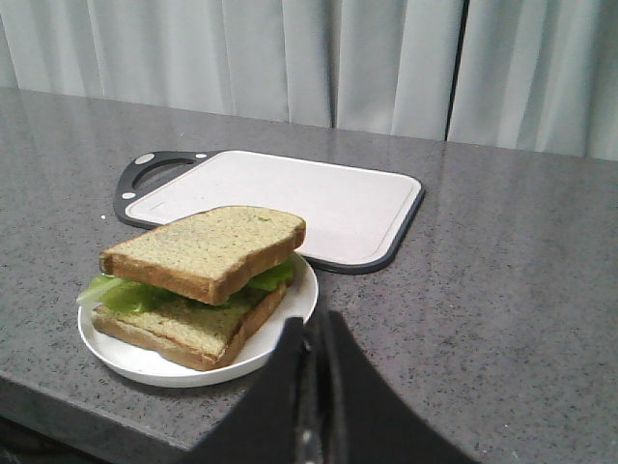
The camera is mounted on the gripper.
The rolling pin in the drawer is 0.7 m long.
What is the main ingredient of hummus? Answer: Chickpeas
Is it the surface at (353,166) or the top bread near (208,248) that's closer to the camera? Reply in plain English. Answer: Of the two, the surface at (353,166) and the top bread near (208,248), the one nearest the camera is the top bread near (208,248).
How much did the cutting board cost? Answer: The photo doesn't show its price, so I can't tell.
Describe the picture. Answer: A sandwich with lettuce sits on a white plate beside a white cutting board with a dark rim, on a dark speckled countertop with pale cabinet panels behind.
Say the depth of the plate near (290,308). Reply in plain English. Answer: The camera is separated from the plate near (290,308) by 38.1 cm.
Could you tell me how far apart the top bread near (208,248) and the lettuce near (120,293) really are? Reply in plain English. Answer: The distance separating the top bread near (208,248) and the lettuce near (120,293) is roughly 7.1 cm.
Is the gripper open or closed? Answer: I can't tell, because the dark shape at the bottom edge is too blurry.
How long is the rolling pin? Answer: The rolling pin is 0.7 m long.
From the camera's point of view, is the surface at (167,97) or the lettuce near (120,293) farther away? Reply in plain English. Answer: Of the two, the lettuce near (120,293) and the surface at (167,97), the farther is the surface at (167,97).
